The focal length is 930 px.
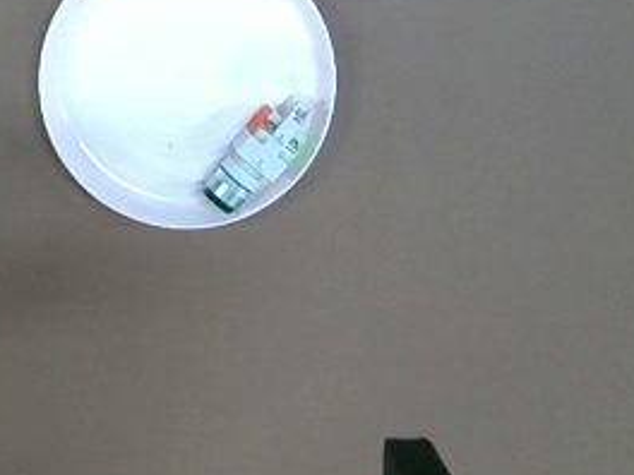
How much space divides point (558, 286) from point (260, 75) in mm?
245

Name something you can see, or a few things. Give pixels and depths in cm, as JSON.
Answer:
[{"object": "white plate", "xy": [166, 56], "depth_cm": 57.3}]

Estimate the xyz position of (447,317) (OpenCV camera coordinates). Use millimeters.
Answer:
(84, 52, 649)

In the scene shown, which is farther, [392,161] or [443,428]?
[443,428]

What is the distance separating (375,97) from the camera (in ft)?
1.98

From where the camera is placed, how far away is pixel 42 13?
0.56m

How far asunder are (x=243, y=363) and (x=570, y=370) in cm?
22.0

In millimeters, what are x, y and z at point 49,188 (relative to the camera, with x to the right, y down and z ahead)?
(-173, -31, 585)

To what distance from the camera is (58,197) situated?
588 mm

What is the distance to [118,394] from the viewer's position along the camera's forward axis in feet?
2.06

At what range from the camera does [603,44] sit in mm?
618

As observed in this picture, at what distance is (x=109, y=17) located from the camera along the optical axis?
1.838 feet

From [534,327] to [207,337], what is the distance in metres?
0.22

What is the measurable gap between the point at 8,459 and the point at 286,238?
0.793ft

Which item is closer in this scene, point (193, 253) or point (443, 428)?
point (193, 253)

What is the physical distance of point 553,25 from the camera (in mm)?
609

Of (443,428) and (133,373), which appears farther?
(443,428)

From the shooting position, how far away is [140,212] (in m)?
0.58
